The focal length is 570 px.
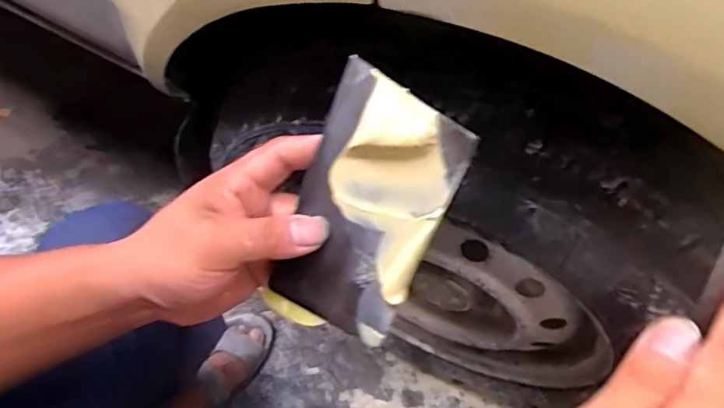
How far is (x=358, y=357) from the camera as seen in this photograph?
91.7cm

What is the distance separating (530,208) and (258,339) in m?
0.609

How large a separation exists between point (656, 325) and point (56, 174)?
3.677ft

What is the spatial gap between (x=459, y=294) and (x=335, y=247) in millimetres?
365

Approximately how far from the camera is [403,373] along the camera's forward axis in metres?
0.910

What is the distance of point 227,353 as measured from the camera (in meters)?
0.863

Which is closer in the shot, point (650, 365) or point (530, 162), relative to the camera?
point (650, 365)

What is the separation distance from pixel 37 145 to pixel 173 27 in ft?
2.765

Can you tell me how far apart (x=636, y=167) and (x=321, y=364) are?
648 millimetres

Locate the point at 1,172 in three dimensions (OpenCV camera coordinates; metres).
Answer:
(-0.683, -0.060, 1.090)

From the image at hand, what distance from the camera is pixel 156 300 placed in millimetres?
304

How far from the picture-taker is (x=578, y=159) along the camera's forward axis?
0.391 m

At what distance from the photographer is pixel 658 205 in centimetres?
39.4

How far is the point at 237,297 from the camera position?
1.116 feet

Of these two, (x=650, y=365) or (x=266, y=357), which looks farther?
(x=266, y=357)

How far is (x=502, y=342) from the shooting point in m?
0.672

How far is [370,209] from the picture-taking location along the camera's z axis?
0.301m

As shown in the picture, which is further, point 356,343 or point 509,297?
point 356,343

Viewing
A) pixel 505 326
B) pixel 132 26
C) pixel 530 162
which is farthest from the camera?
pixel 505 326

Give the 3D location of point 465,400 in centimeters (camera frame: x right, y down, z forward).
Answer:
(16.1, 30.6, 89.5)

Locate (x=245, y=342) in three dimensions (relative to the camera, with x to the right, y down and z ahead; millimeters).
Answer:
(-181, 214, 891)

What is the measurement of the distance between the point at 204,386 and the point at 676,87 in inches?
28.76

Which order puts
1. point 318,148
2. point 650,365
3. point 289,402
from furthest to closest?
point 289,402
point 318,148
point 650,365
